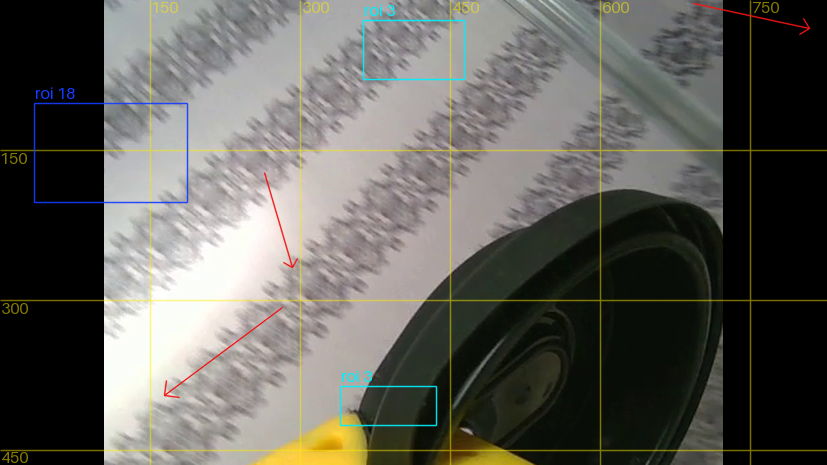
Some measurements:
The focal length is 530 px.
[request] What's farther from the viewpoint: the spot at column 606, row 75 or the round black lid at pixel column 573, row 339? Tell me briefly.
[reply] That's the spot at column 606, row 75.
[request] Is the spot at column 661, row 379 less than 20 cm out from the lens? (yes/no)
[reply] Yes
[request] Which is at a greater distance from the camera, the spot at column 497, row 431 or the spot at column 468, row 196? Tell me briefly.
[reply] The spot at column 468, row 196 lies farther out.
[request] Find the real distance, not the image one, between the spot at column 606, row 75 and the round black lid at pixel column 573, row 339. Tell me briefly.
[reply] It comes to 64.6 cm.
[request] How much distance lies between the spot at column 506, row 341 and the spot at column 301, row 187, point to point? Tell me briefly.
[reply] Looks like 49.6 cm.
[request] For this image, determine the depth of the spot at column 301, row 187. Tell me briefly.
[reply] The depth is 54.3 cm.
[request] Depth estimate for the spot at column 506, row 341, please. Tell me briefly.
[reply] Somewhere near 6.8 cm.
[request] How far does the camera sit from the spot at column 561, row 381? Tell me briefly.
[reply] 11.6 cm or so.
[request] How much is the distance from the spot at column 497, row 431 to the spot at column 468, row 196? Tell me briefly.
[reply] Estimated: 48.4 cm.
